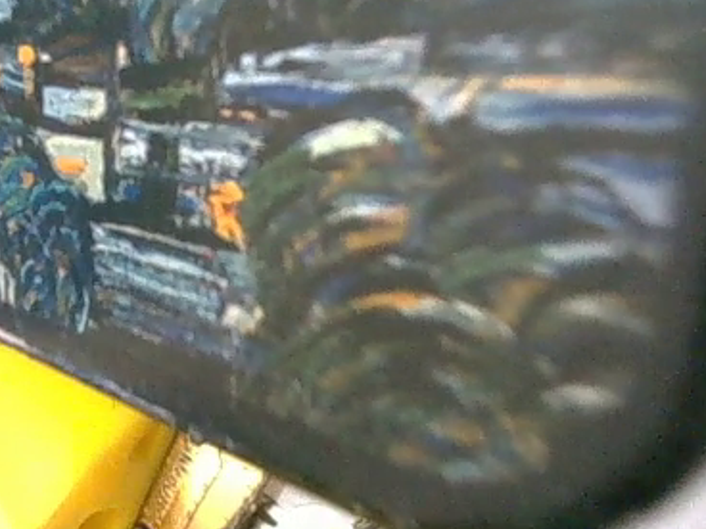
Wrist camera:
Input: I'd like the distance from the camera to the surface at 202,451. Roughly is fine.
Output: About 10 centimeters.
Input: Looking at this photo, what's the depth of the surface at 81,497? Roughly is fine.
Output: About 9 centimeters.
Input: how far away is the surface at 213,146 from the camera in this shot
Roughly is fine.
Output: About 6 centimeters.
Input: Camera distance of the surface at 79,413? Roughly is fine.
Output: About 10 centimeters.
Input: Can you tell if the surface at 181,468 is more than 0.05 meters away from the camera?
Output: Yes.
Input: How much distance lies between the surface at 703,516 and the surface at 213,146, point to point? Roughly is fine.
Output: About 9 centimeters.
